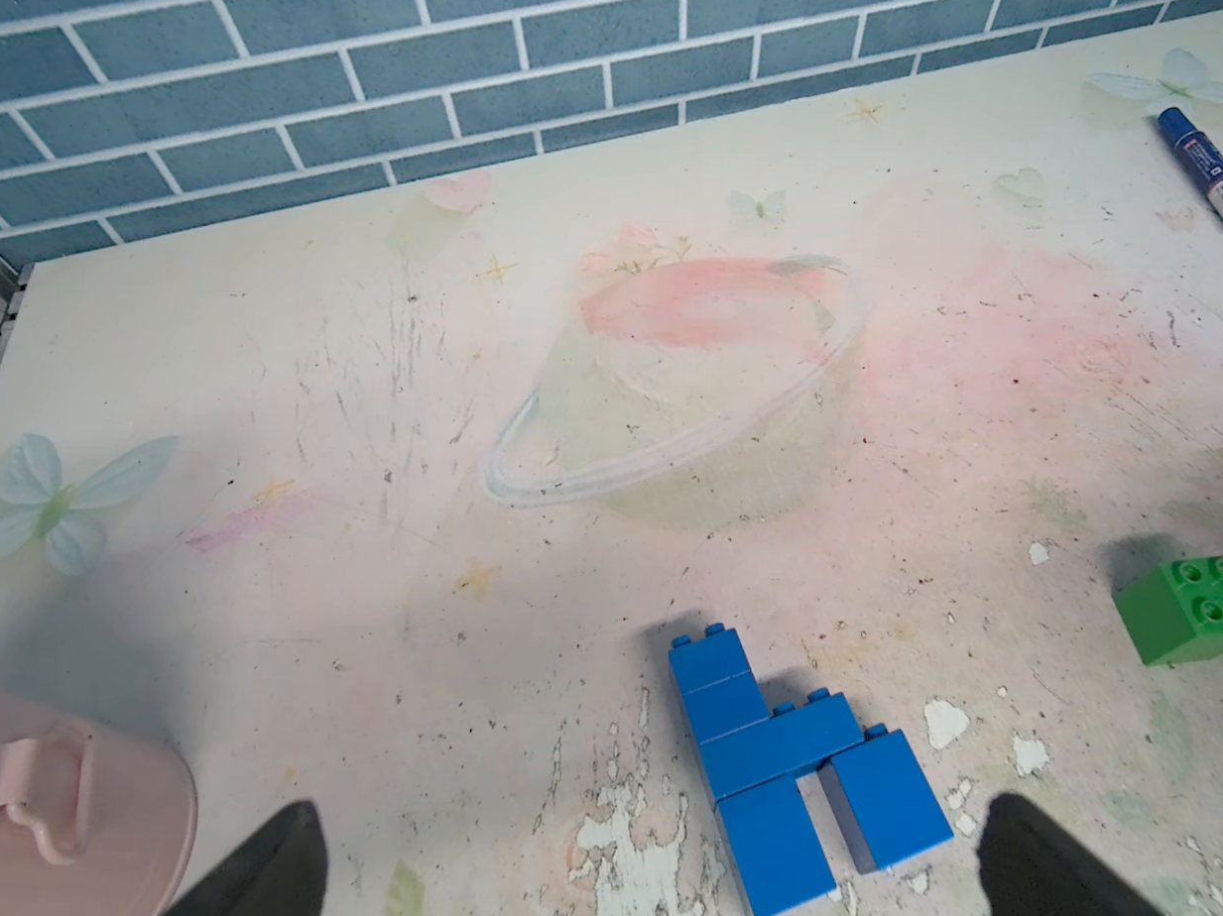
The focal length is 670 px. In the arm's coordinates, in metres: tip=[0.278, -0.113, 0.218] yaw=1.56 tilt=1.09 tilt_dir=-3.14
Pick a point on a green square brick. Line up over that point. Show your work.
Green square brick: pixel (1192, 615)
Spot straight below the gripper: (663, 893)
Error right in the image ~ 0.223 m
Error up in the image ~ 0.088 m
Image right, in the arm's axes = (cos(yaw), sin(yaw)) = (cos(1.56), sin(1.56)) = (0.011, 1.000)
Image up, in the arm's axes = (-sin(yaw), cos(yaw)) = (-1.000, 0.011)
Move = error right * image right + error up * image up = 0.223 * (0.011, 1.000) + 0.088 * (-1.000, 0.011) = (-0.086, 0.224) m
New position = tip + move = (0.278, -0.113) + (-0.086, 0.224) = (0.192, 0.111) m
Distance to move = sqrt((-0.086)**2 + 0.224**2) = 0.240 m
Lined up already (within 0.02 m)? 0.240 >= 0.02, so no
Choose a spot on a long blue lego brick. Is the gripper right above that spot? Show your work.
Long blue lego brick: pixel (783, 866)
Spot straight below the gripper: (663, 893)
Error right in the image ~ 0.045 m
Error up in the image ~ 0.006 m
Image right, in the arm's axes = (cos(yaw), sin(yaw)) = (cos(1.56), sin(1.56)) = (0.011, 1.000)
Image up, in the arm's axes = (-sin(yaw), cos(yaw)) = (-1.000, 0.011)
Move = error right * image right + error up * image up = 0.045 * (0.011, 1.000) + 0.006 * (-1.000, 0.011) = (-0.006, 0.045) m
New position = tip + move = (0.278, -0.113) + (-0.006, 0.045) = (0.272, -0.068) m
Distance to move = sqrt((-0.006)**2 + 0.045**2) = 0.045 m
Lined up (within 0.02 m)? 0.045 >= 0.02, so no
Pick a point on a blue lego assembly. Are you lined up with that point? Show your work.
Blue lego assembly: pixel (882, 796)
Spot straight below the gripper: (663, 893)
Error right in the image ~ 0.085 m
Error up in the image ~ 0.028 m
Image right, in the arm's axes = (cos(yaw), sin(yaw)) = (cos(1.56), sin(1.56)) = (0.011, 1.000)
Image up, in the arm's axes = (-sin(yaw), cos(yaw)) = (-1.000, 0.011)
Move = error right * image right + error up * image up = 0.085 * (0.011, 1.000) + 0.028 * (-1.000, 0.011) = (-0.027, 0.085) m
New position = tip + move = (0.278, -0.113) + (-0.027, 0.085) = (0.251, -0.028) m
Distance to move = sqrt((-0.027)**2 + 0.085**2) = 0.089 m
Lined up (within 0.02 m)? 0.089 >= 0.02, so no
